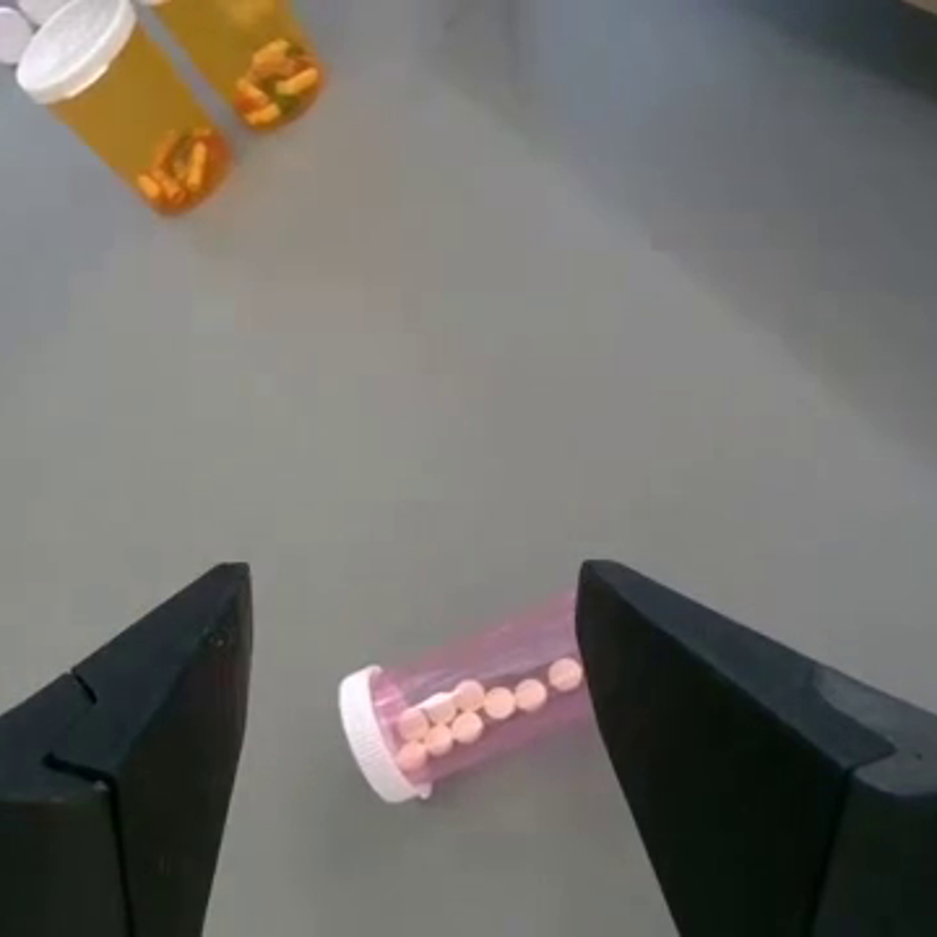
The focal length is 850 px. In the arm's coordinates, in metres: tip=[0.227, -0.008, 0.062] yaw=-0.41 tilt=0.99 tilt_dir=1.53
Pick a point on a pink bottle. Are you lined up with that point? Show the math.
Pink bottle: pixel (467, 701)
Spot straight below the gripper: (605, 739)
Offset right in the image ≈ -0.022 m
Offset up in the image ≈ 0.007 m
Image right, in the arm's axes = (cos(yaw), sin(yaw)) = (cos(-0.41), sin(-0.41)) = (0.917, -0.399)
Image up, in the arm's axes = (-sin(yaw), cos(yaw)) = (0.399, 0.917)
Move = offset right × image right + offset up × image up = -0.022 × (0.917, -0.399) + 0.007 × (0.399, 0.917) = (-0.017, 0.015) m
Goal = tip + move = (0.227, -0.008) + (-0.017, 0.015) = (0.210, 0.007) m
Distance to move = √((-0.017)² + 0.015²) = 0.023 m
Lined up (within 0.02 m)? 0.023 ≥ 0.02, so no
